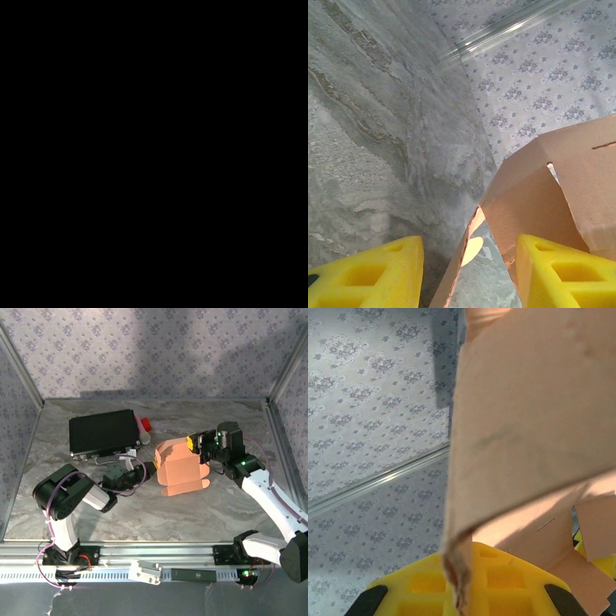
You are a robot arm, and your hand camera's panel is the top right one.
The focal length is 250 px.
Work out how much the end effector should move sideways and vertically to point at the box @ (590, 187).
Right by 0.044 meters; up by 0.022 meters
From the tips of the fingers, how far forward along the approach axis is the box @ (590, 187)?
0.009 meters
